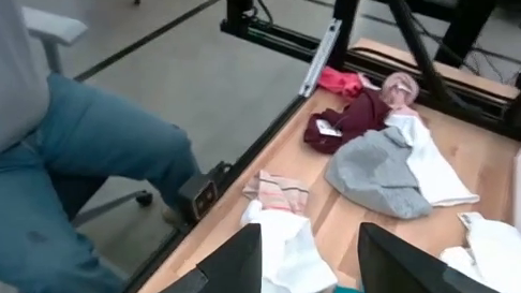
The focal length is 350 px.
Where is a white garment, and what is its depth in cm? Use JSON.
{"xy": [445, 192], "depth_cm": 51.5}
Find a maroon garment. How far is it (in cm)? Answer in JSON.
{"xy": [363, 114], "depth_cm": 56.6}
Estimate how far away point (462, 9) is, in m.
0.863
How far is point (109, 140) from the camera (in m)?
0.870
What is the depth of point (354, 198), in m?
0.496
